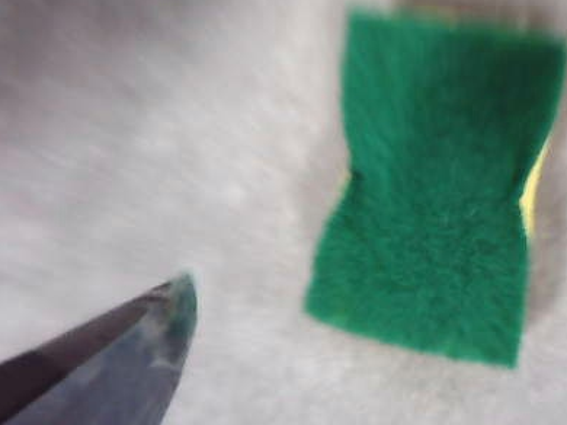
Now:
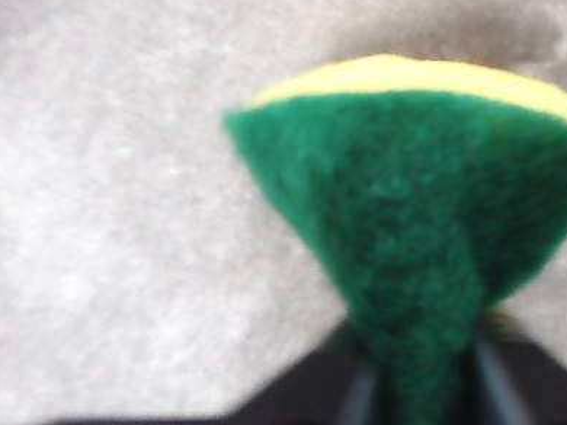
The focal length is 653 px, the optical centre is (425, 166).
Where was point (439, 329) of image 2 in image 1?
moved
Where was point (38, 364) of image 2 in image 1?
[210, 245]
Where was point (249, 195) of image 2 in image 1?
[337, 126]
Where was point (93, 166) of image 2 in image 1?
[245, 116]
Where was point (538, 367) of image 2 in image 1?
on the gripper
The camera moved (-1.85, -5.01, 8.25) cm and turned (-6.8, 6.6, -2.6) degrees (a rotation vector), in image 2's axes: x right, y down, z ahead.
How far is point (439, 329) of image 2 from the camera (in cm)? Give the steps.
Match in image 1: it moved, so can't triangulate
Depth ≈ 9.9 cm
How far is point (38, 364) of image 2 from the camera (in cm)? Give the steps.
Match in image 1: (210, 245)
Lens distortion: small
Without the rotation = (210, 245) rotated by (6.8, -6.6, 2.6) degrees = (123, 157)
Shift in y = 157 − 364 = -207 px
Pixels from centre = 157 − 166 = -9 px
Depth = (focal length × move down − pixels from centre × move ahead) / shift = (653 × (-5.01) − (-9) × 8.25) / (-207) = (-3271.53 − (-74.25)) / (-207) = -3197.28 / (-207) = 15.4 cm
